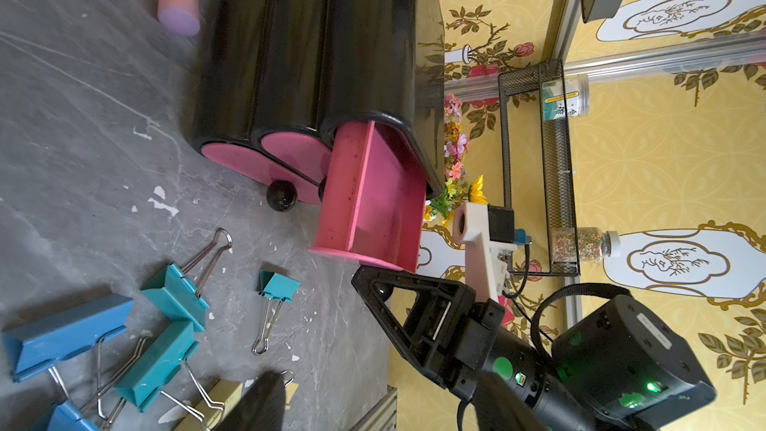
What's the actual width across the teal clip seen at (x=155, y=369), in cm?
roughly 2.6 centimeters
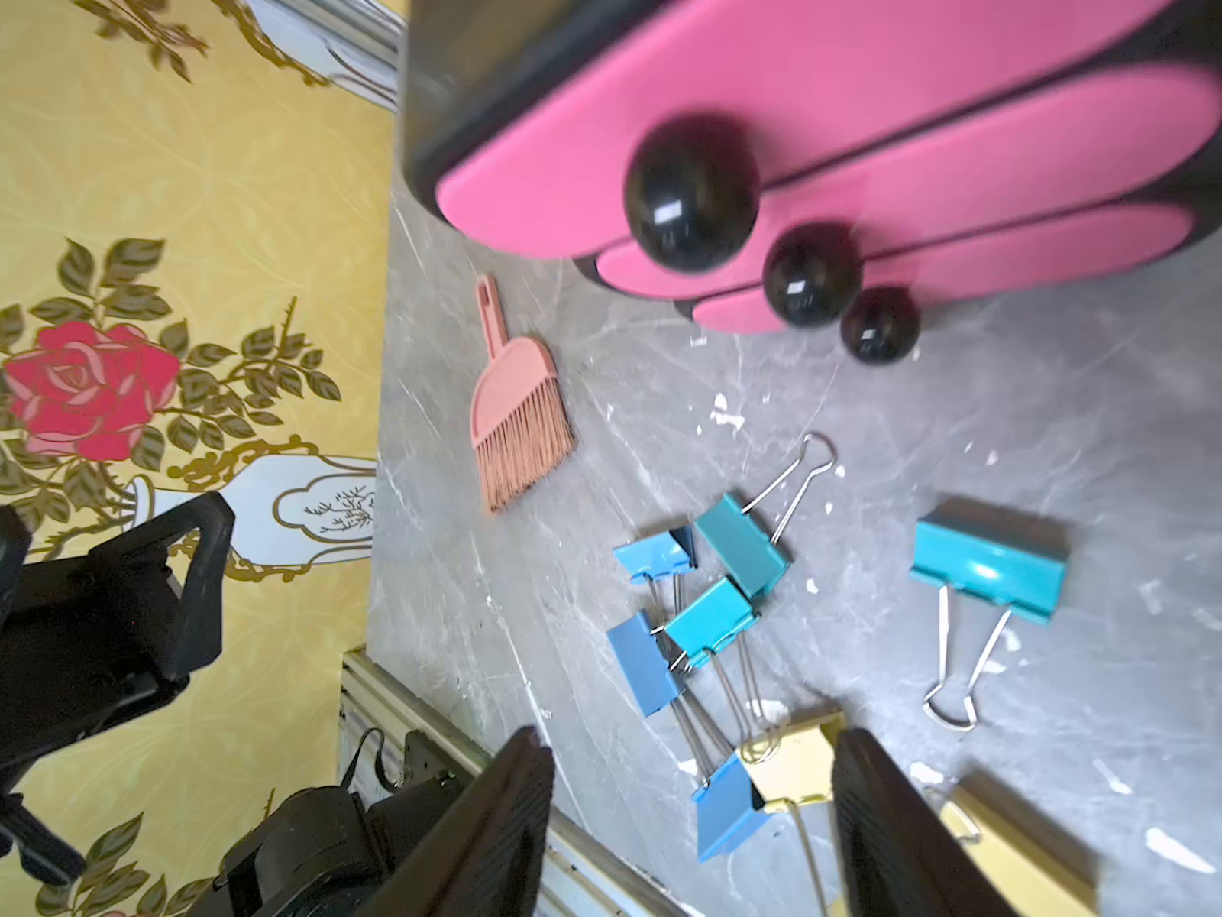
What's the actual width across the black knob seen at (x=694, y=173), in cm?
roughly 2.9 centimeters
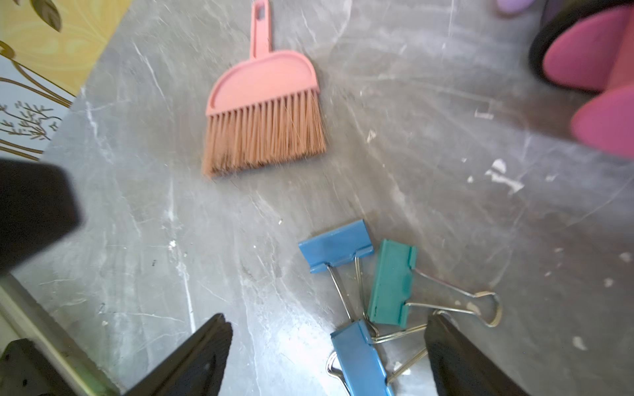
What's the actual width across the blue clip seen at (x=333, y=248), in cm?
roughly 2.6 centimeters
